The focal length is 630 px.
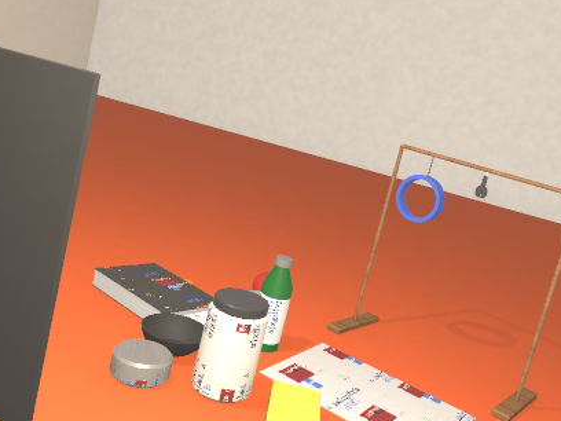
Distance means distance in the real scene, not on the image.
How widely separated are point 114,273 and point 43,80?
2.360ft

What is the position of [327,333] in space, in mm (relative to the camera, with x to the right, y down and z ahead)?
(93, 240, 1234)

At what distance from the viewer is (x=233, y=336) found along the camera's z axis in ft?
2.830

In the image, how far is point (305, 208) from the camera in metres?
2.441

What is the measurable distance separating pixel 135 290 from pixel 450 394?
0.579 metres

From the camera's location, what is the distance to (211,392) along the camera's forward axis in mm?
881

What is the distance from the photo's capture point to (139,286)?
3.754ft

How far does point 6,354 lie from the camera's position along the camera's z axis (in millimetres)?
550

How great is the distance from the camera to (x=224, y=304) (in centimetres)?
86.4

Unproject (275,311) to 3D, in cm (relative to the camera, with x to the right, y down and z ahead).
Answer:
(-0.8, 17.0, 106.8)

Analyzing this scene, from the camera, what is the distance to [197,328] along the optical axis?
41.03 inches

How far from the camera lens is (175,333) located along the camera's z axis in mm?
1043
